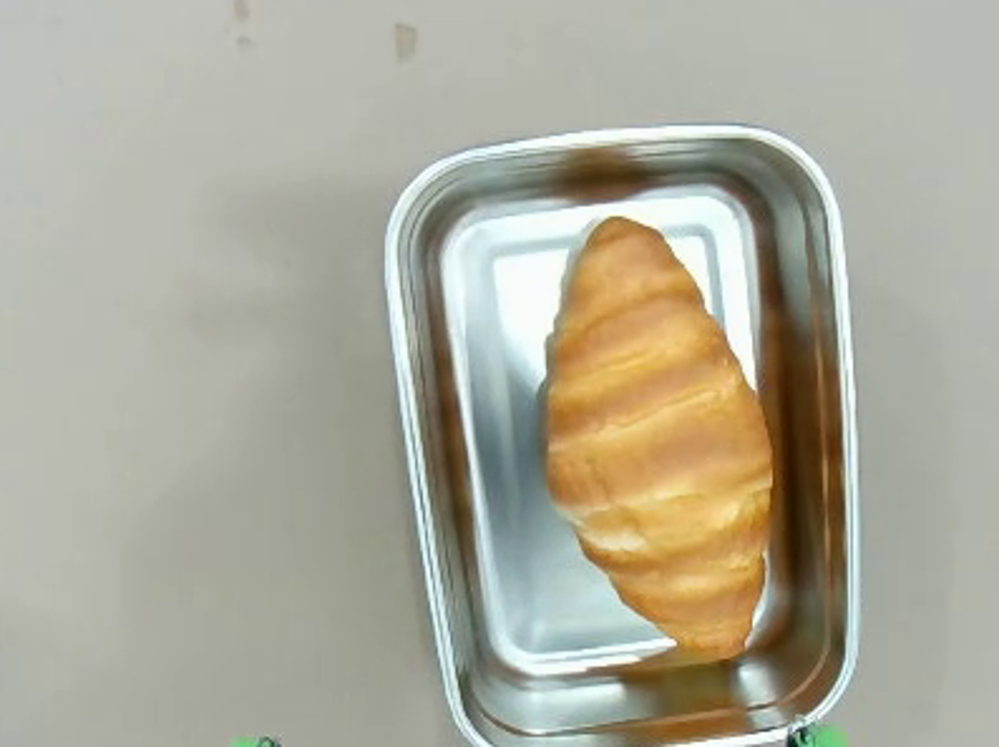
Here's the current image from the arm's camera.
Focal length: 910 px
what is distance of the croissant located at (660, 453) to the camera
The picture puts the croissant located at (660, 453) at a depth of 10.2in.

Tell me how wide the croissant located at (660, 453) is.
The estimated width of the croissant located at (660, 453) is 2.6in.

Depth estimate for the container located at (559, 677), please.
The distance between the lens and the container located at (559, 677) is 12.7in.

